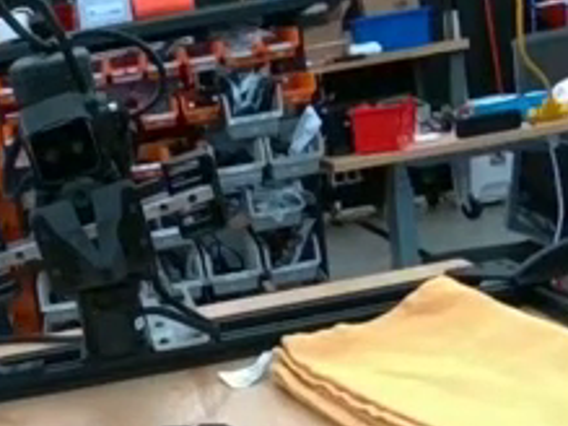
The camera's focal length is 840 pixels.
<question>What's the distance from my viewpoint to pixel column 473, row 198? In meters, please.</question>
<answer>3.09</answer>
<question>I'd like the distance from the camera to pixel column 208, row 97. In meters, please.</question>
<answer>1.73</answer>
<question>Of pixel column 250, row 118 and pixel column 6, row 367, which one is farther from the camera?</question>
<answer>pixel column 250, row 118</answer>
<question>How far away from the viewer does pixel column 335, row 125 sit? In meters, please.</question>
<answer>1.96</answer>
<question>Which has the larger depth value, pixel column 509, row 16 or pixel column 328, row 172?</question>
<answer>pixel column 509, row 16</answer>
